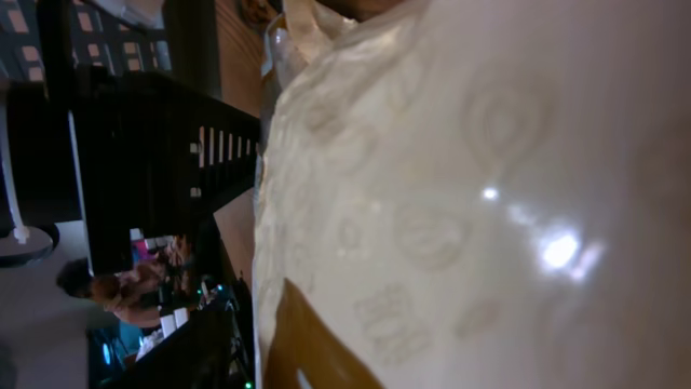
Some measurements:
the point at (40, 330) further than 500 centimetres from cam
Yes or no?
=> no
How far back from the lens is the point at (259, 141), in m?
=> 0.180 metres
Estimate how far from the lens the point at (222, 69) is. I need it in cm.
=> 34.9 centimetres
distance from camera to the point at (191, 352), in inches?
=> 2.7 inches
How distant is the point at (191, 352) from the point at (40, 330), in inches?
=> 145.2 inches
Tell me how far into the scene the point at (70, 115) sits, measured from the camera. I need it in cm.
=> 12.1 centimetres
